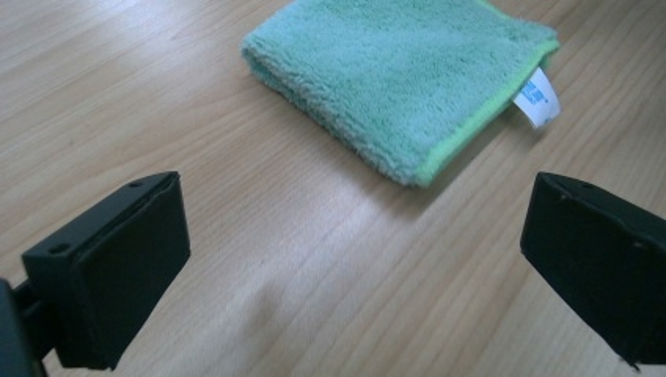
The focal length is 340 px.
If each half of the frame held a separate inventory, which half's inventory, right or left, would contain the tag at (x=539, y=98)?
Answer:
right
Sliding the tag at (x=539, y=98) straight sideways out of the frame, which way is the shorter trip, right or left?
Answer:
right
